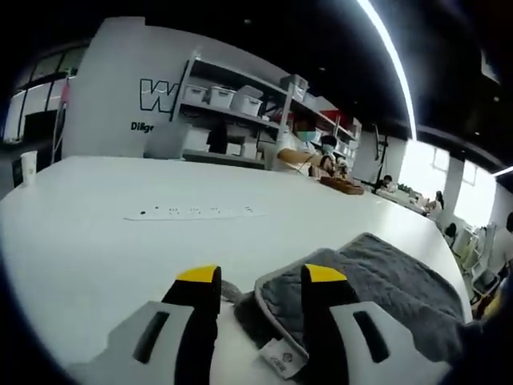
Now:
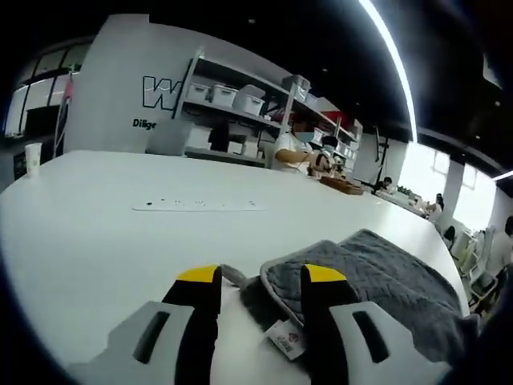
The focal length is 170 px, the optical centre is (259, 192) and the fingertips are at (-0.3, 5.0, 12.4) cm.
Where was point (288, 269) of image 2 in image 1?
[285, 283]
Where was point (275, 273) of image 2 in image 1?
[270, 289]
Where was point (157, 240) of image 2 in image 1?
[150, 252]
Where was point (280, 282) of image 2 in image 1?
[276, 298]
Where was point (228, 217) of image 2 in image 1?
[224, 225]
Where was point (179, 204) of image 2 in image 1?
[173, 213]
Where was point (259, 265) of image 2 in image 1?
[254, 279]
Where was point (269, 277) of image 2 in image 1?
[264, 294]
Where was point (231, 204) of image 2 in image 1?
[227, 211]
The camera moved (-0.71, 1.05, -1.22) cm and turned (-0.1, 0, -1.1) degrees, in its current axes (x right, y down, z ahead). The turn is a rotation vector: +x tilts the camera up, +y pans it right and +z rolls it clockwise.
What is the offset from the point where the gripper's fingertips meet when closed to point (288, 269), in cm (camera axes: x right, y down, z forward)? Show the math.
In image 1: (285, 283)
Lens distortion: too large to triangulate
Estimated depth ≈ 17.2 cm
Right of the camera ≈ 3.3 cm
Down from the camera ≈ 8.5 cm
From the fingertips = (right, down, depth) − fingertips = (3.3, 8.5, 17.2) − (-0.3, 5.0, 12.4) = (3.6, 3.5, 4.8) cm
Would the fingertips close on that exact spot? no
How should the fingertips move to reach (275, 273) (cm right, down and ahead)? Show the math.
In image 1: (270, 289)
Lens distortion: too large to triangulate
Estimated depth ≈ 16.0 cm
Right of the camera ≈ 1.7 cm
Down from the camera ≈ 8.3 cm
From the fingertips = (right, down, depth) − fingertips = (1.7, 8.3, 16.0) − (-0.3, 5.0, 12.4) = (2.0, 3.3, 3.6) cm
Would the fingertips close on that exact spot? no
